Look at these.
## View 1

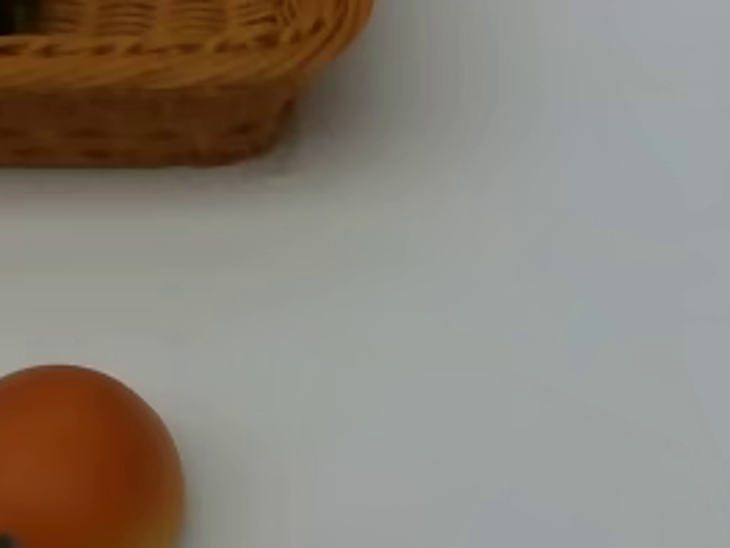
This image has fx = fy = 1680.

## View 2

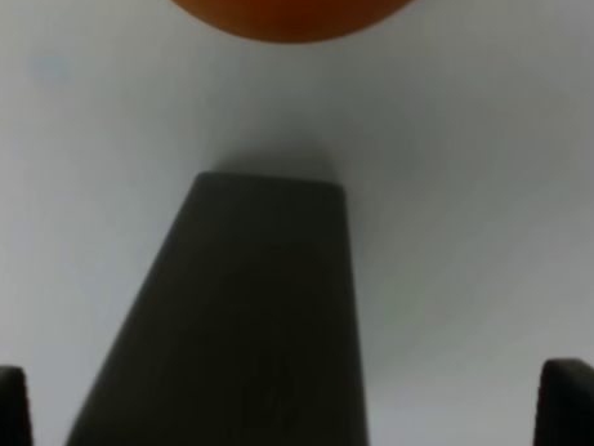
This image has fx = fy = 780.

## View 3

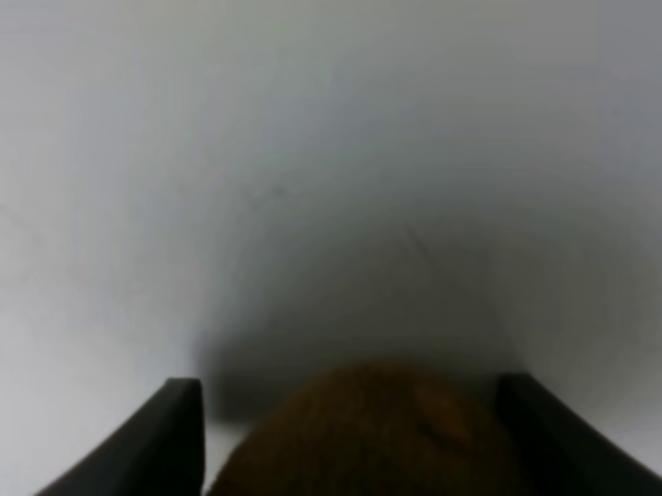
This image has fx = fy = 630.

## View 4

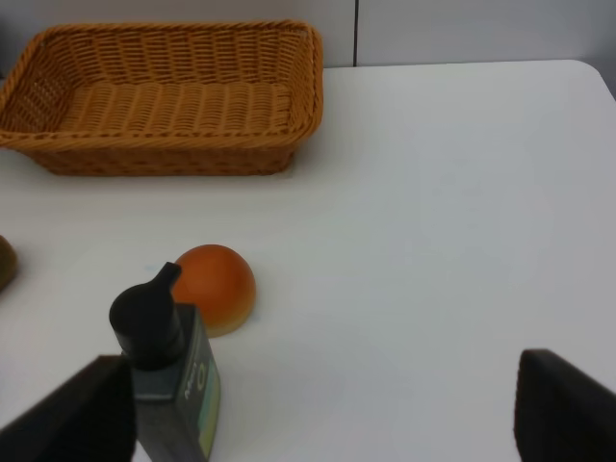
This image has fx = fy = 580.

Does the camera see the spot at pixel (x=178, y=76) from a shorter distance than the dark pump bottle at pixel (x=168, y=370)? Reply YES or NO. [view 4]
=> NO
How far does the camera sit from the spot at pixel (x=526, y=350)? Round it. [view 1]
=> approximately 50 centimetres
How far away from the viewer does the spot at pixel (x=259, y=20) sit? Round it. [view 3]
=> approximately 11 centimetres
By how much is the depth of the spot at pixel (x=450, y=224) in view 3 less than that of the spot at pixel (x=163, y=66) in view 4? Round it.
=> 52 centimetres
